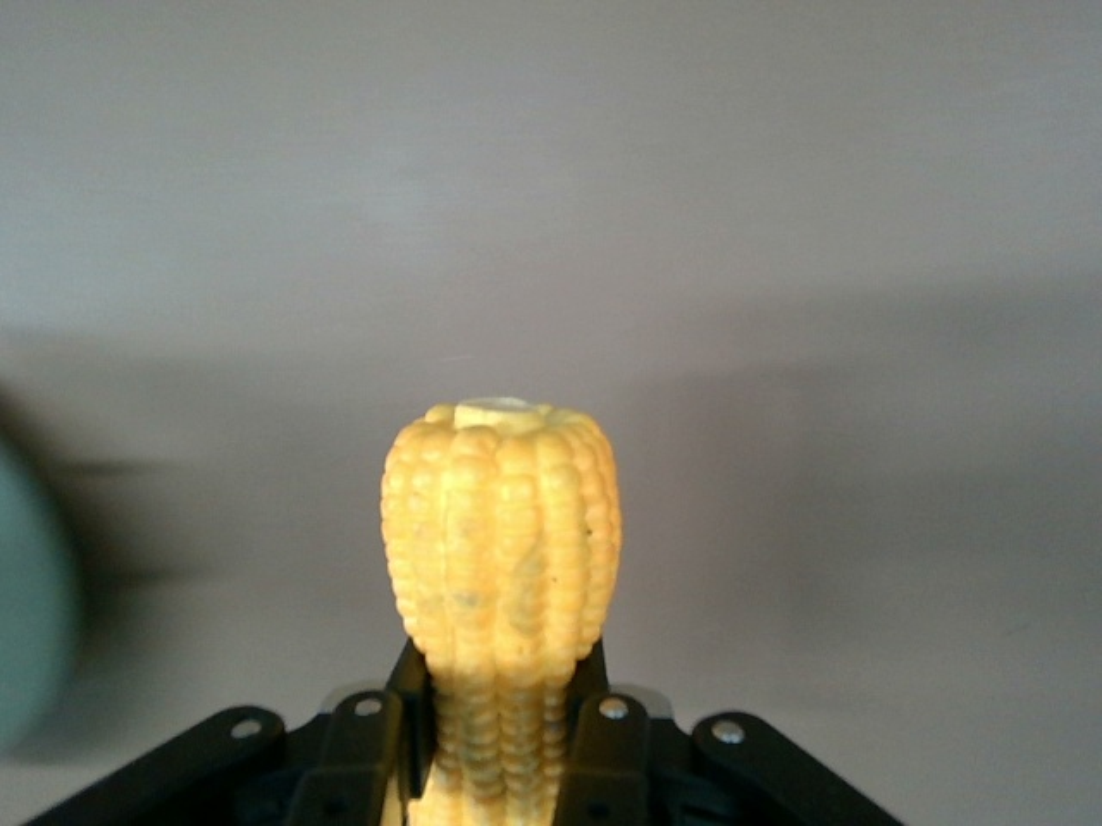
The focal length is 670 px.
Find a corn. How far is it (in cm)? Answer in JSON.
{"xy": [500, 486], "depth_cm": 11.9}
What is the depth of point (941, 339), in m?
0.261
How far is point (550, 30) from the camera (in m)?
0.258
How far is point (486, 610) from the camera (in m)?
0.120
